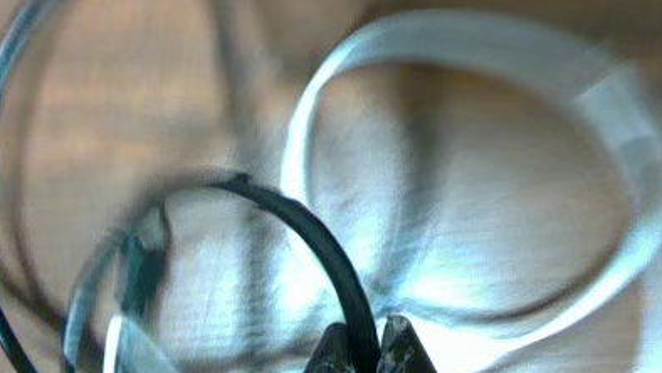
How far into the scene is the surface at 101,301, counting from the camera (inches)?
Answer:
6.9 in
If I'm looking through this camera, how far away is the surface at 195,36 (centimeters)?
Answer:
15.3 cm
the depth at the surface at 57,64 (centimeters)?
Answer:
16.3 cm
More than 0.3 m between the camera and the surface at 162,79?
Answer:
no
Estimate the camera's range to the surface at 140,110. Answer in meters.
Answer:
0.161 m
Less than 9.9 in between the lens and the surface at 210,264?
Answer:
yes
